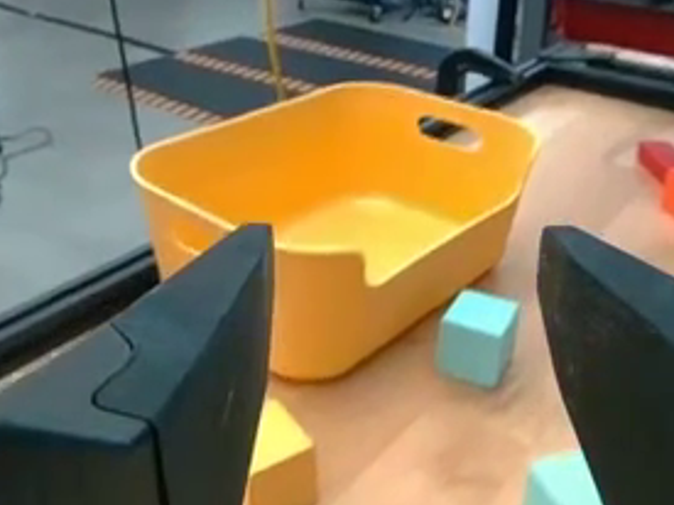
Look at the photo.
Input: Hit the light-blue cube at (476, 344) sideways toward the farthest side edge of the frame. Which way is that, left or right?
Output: left
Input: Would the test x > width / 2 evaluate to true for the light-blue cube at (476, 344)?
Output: yes
